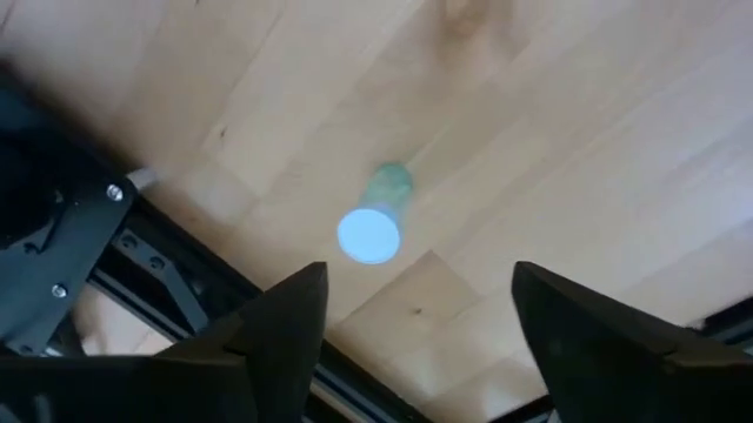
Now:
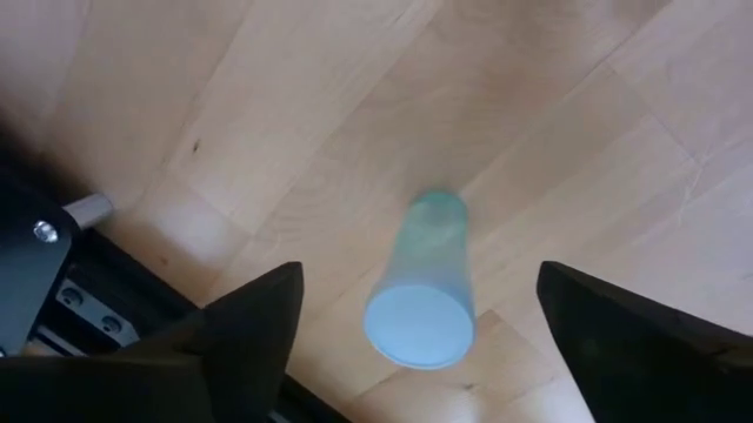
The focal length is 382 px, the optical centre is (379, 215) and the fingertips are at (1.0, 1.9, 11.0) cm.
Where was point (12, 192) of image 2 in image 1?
[92, 163]
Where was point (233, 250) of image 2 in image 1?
[246, 210]
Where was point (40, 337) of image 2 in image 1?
[96, 279]
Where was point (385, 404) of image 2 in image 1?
[357, 330]
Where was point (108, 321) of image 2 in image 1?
[155, 260]
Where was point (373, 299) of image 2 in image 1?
[341, 220]
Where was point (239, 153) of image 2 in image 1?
[254, 138]
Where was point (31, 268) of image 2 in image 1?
[99, 221]
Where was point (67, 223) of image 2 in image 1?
[129, 187]
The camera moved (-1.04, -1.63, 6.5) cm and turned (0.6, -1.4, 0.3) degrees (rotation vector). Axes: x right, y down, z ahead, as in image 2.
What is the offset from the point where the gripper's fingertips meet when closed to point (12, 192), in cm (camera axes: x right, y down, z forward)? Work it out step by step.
Match in image 1: (92, 163)
Lens distortion: small
Corrected for the turn = (92, 163) rotated by (-0.6, 1.4, -0.3) degrees = (106, 169)
Shift in x = 106 - 12 = 94 px
Pixels from centre = 106 - 379 = -273 px
Depth = (focal length * move right - pixels from centre * move ahead) / shift = (382 * (-1.04) - (-273) * 6.5) / 94 = (-397.28 - (-1774.5)) / 94 = 1377.22 / 94 = 14.7 cm
Right of the camera ~ -14.3 cm
Down from the camera ~ -0.9 cm
Offset = (right, down, depth) - fingertips = (-14.3, -0.9, 14.7) - (1.0, 1.9, 11.0) = (-15.3, -2.8, 3.7) cm
Would the fingertips close on that exact spot? no
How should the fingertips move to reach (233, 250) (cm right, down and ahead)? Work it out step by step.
Match in image 1: (246, 210)
Lens distortion: small
Corrected for the turn = (246, 210) rotated by (-0.6, 1.4, -0.3) degrees = (256, 215)
Shift in y = 215 - 250 = -35 px
Pixels from centre = 215 - 215 = 0 px
Depth = (focal length * move down - pixels from centre * move ahead) / shift = (382 * (-1.63) - 0 * 6.5) / (-35) = (-622.66 - 0) / (-35) = -622.66 / (-35) = 17.8 cm
Right of the camera = (x - centre x) * depth / focal length = (233 - 379) * 17.8 / 382 = -6.8 cm
Down from the camera = (y - centre y) * depth / focal length = (250 - 215) * 17.8 / 382 = 1.6 cm
Offset = (right, down, depth) - fingertips = (-6.8, 1.6, 17.8) - (1.0, 1.9, 11.0) = (-7.8, -0.3, 6.8) cm
Would the fingertips close on that exact spot? no
